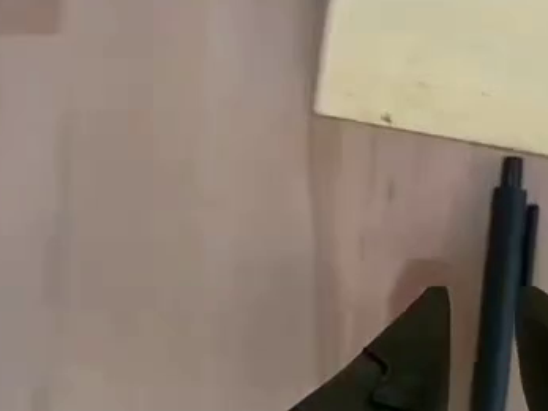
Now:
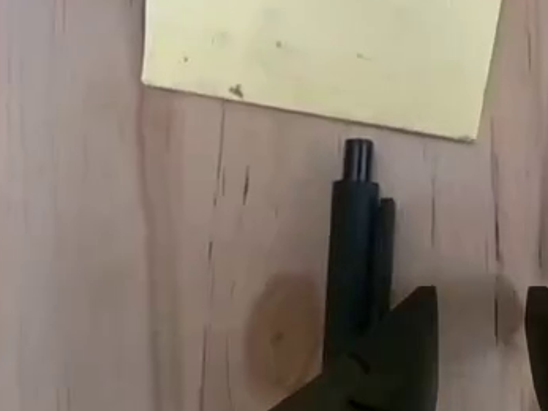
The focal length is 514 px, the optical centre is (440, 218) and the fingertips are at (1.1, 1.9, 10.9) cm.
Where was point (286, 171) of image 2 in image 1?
[423, 181]
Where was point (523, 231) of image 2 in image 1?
out of view
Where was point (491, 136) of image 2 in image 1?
out of view
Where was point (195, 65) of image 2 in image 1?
[357, 99]
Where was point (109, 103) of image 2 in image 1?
[288, 129]
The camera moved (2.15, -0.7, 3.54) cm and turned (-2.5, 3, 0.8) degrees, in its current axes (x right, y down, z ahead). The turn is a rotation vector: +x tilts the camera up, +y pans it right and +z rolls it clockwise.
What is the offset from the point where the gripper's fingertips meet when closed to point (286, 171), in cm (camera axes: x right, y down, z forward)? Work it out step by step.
Same point in image 1: (423, 181)
Lens distortion: small
Corrected for the turn = (423, 181) rotated by (2.5, -3, -0.8) degrees = (395, 159)
Parallax in x = 395 − 286 = 109 px
Pixels from centre = 395 − 440 = -45 px
Depth = (focal length × move right − pixels from centre × move ahead) / parallax = (514 × 2.15 − (-45) × 3.54) / 109 = (1105.1 − (-159.3)) / 109 = 1264.4 / 109 = 11.6 cm
Right of the camera = (x − centre x) × depth / focal length = (286 − 440) × 11.6 / 514 = -3.5 cm
Down from the camera = (y − centre y) × depth / focal length = (171 − 218) × 11.6 / 514 = -1.1 cm
From the fingertips = (right, down, depth) − fingertips = (-3.5, -1.1, 11.6) − (1.1, 1.9, 10.9) = (-4.6, -3.0, 0.7) cm
Between the fingers? no
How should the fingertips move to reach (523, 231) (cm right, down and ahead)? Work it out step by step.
Same point in image 1: out of view, so can't triangulate
Estimated depth ≈ 11.4 cm
Right of the camera = (x − centre x) × depth / focal length = (523 − 440) × 11.4 / 514 = 1.8 cm
Down from the camera = (y − centre y) × depth / focal length = (231 − 218) × 11.4 / 514 = 0.3 cm
From the fingertips = (right, down, depth) − fingertips = (1.8, 0.3, 11.4) − (1.1, 1.9, 10.9) = (0.7, -1.6, 0.5) cm
Between the fingers? maybe
